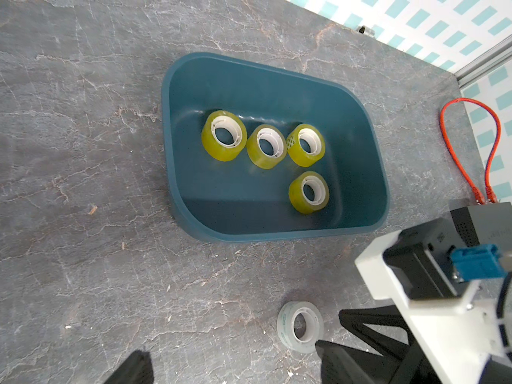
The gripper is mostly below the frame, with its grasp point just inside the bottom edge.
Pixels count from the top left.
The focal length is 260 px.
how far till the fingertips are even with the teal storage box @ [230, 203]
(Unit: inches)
Approx. 7.7 inches.
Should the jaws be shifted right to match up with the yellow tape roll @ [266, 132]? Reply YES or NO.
YES.
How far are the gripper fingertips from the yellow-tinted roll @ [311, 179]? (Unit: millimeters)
It measures 262 millimeters.
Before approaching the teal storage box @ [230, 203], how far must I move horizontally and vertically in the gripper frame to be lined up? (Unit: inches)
Shift 0.1 inches to the left and 0.8 inches down.
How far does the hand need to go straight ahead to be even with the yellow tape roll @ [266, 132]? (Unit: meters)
0.256 meters.
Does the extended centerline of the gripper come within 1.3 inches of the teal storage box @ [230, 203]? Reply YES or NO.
YES.
